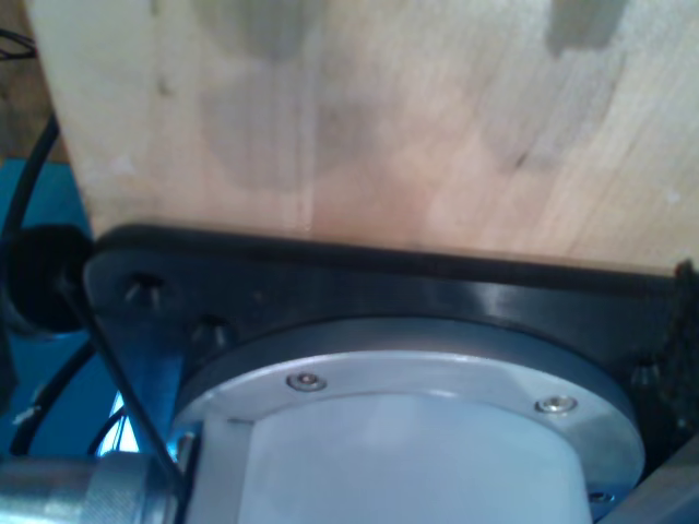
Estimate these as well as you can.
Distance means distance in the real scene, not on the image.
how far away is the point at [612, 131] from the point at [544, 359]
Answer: My estimate is 5.2 centimeters.
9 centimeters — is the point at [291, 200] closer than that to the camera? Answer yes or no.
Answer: no
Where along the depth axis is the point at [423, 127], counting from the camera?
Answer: I'd say 10.9 centimeters.
